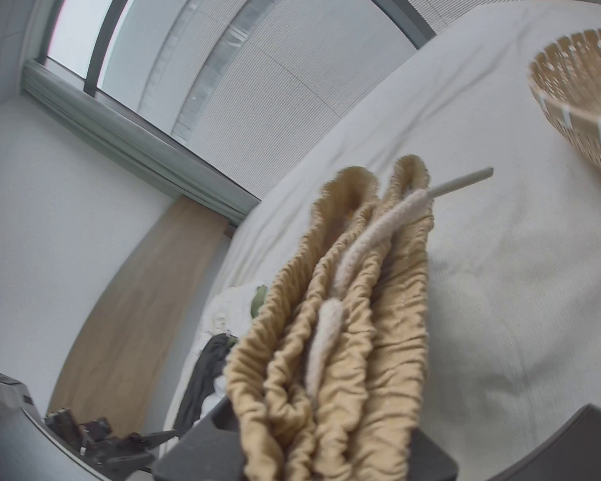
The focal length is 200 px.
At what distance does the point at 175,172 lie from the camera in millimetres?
1159

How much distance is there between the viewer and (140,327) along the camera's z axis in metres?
0.74

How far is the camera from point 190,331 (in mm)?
894

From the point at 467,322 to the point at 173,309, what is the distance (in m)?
1.10

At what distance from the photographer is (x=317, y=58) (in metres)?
0.84

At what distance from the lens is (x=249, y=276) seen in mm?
666

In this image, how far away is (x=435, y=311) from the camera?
0.17 meters

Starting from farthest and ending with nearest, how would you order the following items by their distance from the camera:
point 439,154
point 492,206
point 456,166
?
point 439,154
point 456,166
point 492,206

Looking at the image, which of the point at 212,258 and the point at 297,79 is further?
the point at 212,258

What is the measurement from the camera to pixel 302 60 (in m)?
0.86

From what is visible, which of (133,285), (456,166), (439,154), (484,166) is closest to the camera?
(484,166)

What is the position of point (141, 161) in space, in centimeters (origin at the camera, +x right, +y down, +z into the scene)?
(-104.3, -52.2, 110.1)

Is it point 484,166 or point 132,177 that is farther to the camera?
point 132,177

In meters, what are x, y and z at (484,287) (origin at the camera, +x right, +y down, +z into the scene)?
(0.160, 0.039, 0.138)

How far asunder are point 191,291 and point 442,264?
111.1cm

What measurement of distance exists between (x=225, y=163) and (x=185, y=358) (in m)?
1.16

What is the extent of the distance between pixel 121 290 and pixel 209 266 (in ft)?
1.72

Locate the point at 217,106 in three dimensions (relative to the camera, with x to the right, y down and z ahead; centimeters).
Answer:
(-49.0, -78.8, 104.5)

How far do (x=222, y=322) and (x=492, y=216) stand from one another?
607 mm

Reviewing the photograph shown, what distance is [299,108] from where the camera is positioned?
3.362 ft

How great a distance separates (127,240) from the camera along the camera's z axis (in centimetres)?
95.5

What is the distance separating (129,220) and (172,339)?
76.3cm

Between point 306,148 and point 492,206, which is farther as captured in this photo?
point 306,148
